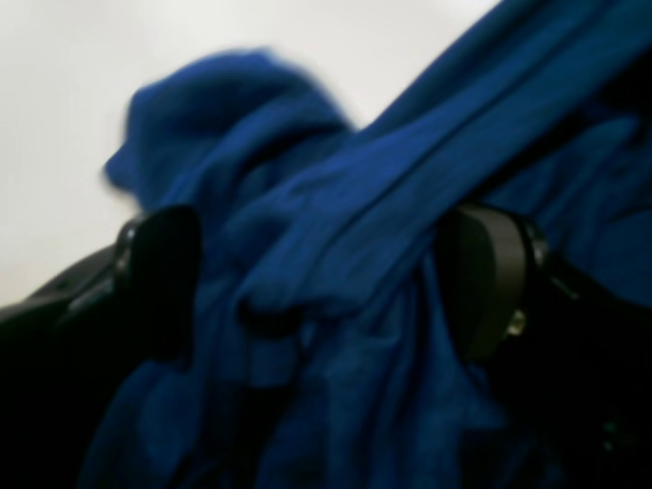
### If you measured straight from pixel (75, 235) to pixel (419, 47) with a ruler, what would you get? No need to be exact. Use a full sentence.
The vector from pixel (75, 235) to pixel (419, 47) has a length of 0.16 metres.

### distance camera pixel (236, 32)
No need to be exact. Use a full sentence.
Relative to the camera, pixel (236, 32) sits at a depth of 0.16 metres.

### What is the depth value of pixel (325, 45)? No need to be exact. Use a full sentence.
Seen from the camera, pixel (325, 45) lies at a depth of 0.16 metres.

### From where this photo was taken, how far away is pixel (394, 45)? No need to be exact. Use a full sentence.
Measured from the camera, pixel (394, 45) is 0.16 metres away.

### How far into the scene is pixel (43, 179), counting from the camera? No need to be exact. Use a full sentence.
The camera sees pixel (43, 179) at a depth of 0.15 metres.

### is pixel (419, 47) closer than 0.079 metres to the camera
(Y/N)
N

### camera to pixel (75, 235) distance pls
No need to be exact. Use a full sentence.
Pixel (75, 235) appears at a camera distance of 0.15 metres.

### depth from camera for pixel (131, 80)
No need to be exact. Use a full sentence.
Pixel (131, 80) appears at a camera distance of 0.16 metres.

